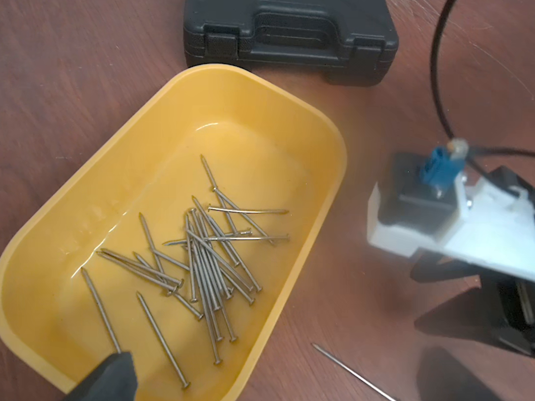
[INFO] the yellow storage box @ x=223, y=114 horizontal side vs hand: left
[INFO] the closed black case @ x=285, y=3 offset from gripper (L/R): right: 0.3 inches
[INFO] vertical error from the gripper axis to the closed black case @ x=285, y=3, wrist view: up: 3.2 inches
